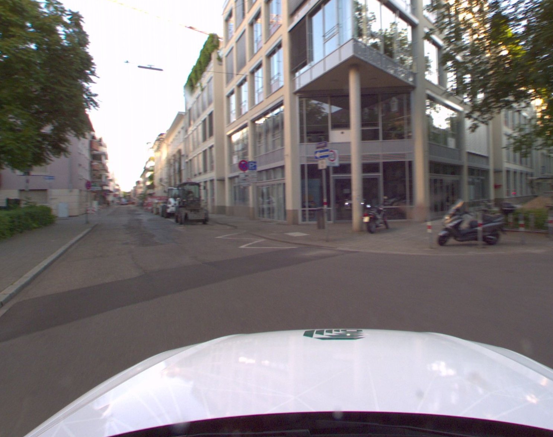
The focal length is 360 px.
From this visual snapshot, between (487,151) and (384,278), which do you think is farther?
(487,151)

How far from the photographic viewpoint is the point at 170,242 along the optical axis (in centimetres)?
1384

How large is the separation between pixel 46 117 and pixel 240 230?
13311 millimetres

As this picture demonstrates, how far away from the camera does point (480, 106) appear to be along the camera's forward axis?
1286 centimetres

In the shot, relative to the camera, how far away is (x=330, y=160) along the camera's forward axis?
39.7 ft

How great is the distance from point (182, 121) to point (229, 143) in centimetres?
2566

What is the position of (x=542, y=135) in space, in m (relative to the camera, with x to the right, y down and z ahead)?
(17.19, -5.23, 20.76)

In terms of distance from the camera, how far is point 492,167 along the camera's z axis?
25543 millimetres

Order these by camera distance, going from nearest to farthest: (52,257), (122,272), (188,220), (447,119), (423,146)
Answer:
(122,272) < (52,257) < (423,146) < (447,119) < (188,220)

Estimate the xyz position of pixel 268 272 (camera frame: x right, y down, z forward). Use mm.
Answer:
(-119, 1066, 7556)

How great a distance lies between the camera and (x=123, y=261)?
10.2 meters

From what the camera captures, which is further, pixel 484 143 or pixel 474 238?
pixel 484 143

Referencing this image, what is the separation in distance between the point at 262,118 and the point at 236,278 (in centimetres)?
1689

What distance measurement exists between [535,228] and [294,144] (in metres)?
11.2

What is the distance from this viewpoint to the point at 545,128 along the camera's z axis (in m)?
18.1

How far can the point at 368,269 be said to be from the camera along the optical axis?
294 inches

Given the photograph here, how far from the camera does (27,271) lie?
9368mm

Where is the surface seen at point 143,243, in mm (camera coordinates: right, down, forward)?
(-4727, 853, 14129)

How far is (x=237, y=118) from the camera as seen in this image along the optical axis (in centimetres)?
2673

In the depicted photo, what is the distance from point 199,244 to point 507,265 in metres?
9.28

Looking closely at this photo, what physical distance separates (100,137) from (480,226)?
191ft

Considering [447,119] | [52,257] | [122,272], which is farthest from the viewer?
[447,119]

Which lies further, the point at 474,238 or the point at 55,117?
the point at 55,117
